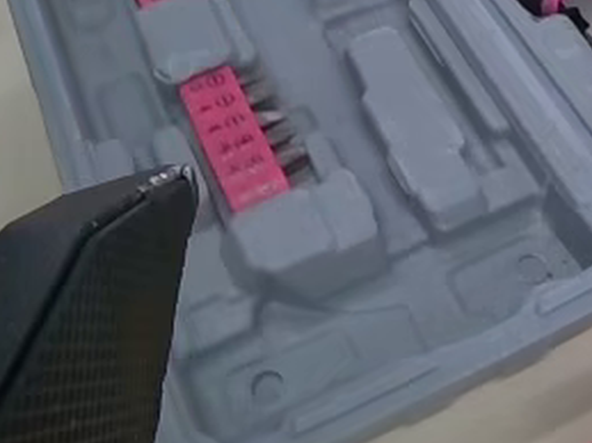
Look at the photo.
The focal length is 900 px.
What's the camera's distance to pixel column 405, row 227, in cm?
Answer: 22.7
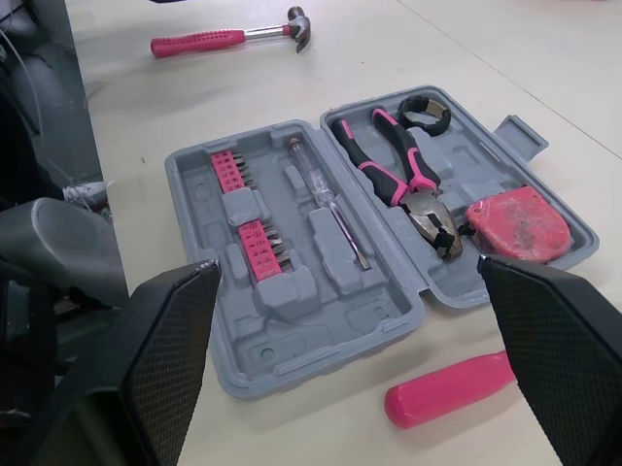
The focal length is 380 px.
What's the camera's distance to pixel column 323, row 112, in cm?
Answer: 35.7
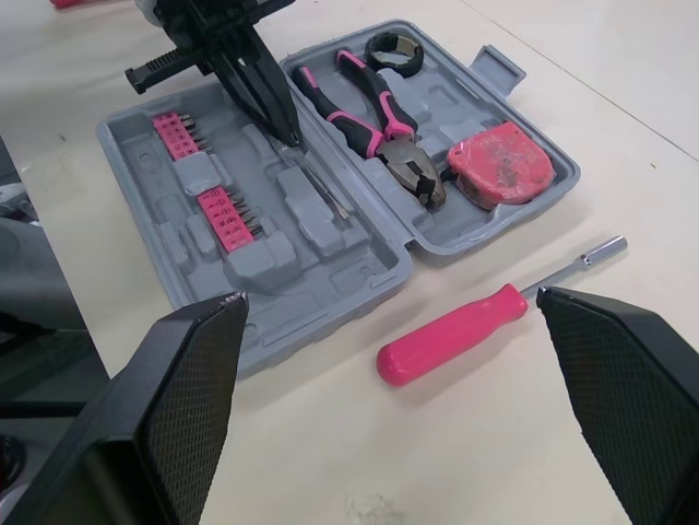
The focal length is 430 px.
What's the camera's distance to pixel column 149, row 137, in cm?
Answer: 28.1
